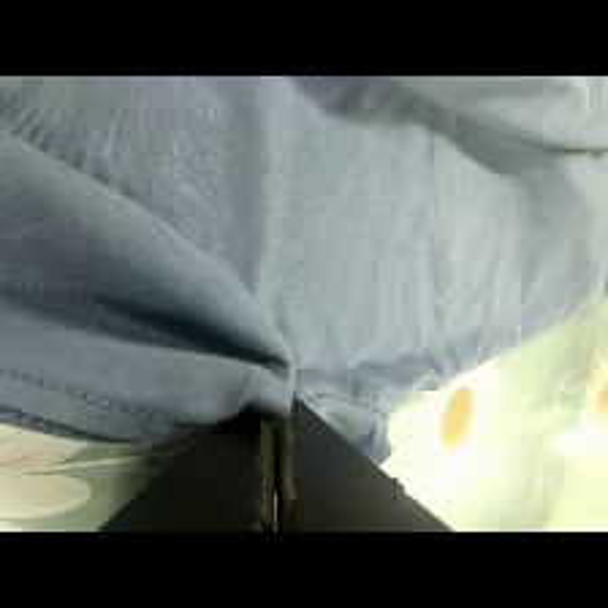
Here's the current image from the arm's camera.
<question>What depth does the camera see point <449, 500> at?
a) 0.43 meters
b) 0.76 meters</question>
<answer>a</answer>
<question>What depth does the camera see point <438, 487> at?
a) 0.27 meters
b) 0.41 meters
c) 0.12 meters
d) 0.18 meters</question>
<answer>b</answer>
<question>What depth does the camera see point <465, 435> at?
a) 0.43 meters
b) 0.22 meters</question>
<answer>a</answer>
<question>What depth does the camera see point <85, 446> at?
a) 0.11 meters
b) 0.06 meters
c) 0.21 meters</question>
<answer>c</answer>
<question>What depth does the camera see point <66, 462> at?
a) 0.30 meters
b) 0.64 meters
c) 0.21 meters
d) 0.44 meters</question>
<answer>c</answer>
